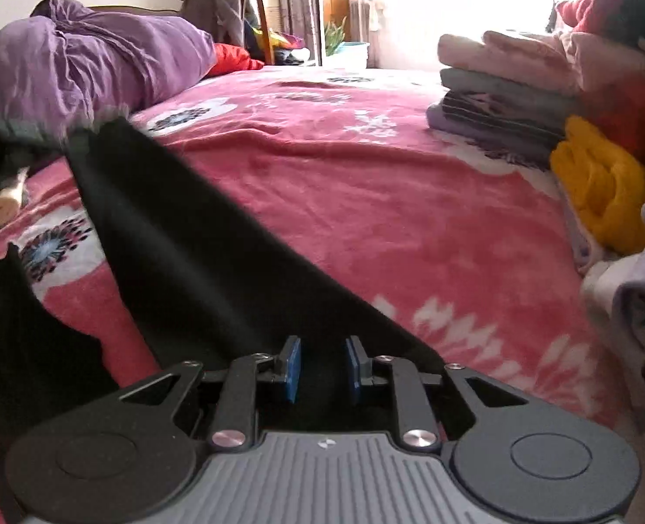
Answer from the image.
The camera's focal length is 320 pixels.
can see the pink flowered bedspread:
Yes
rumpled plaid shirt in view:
No
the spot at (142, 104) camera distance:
723 mm
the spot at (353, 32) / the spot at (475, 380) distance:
3483 mm
